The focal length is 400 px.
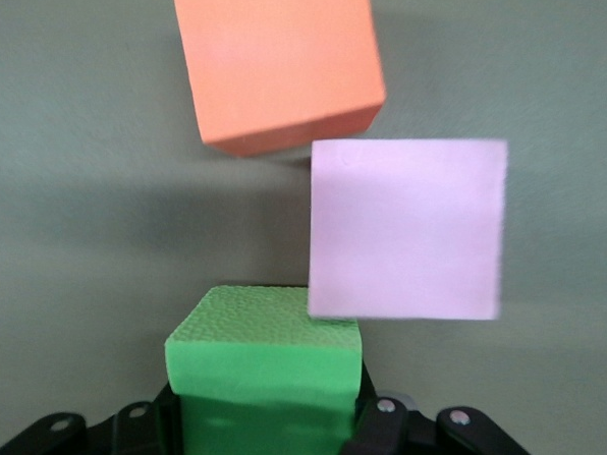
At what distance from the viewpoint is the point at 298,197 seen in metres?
0.19

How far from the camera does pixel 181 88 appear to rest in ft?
0.61

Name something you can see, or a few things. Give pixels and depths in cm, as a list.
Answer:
- green block (266, 365): 12.4 cm

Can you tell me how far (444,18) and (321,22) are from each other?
0.08m

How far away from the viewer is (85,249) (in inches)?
7.79

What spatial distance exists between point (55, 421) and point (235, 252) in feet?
0.34

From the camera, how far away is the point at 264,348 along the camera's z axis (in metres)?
0.12

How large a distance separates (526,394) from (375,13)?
0.19 meters

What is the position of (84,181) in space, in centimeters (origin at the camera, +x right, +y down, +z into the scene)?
(-10.9, -2.3, 19.4)

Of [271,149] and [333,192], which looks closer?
[333,192]

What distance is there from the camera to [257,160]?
18.8 centimetres

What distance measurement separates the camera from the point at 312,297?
0.435 feet

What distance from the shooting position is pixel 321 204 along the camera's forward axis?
13.0 centimetres

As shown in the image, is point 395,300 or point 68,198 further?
point 68,198

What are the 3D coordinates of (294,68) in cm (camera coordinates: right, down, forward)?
(-0.3, -5.1, 12.5)

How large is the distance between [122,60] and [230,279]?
118mm

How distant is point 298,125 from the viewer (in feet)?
0.44
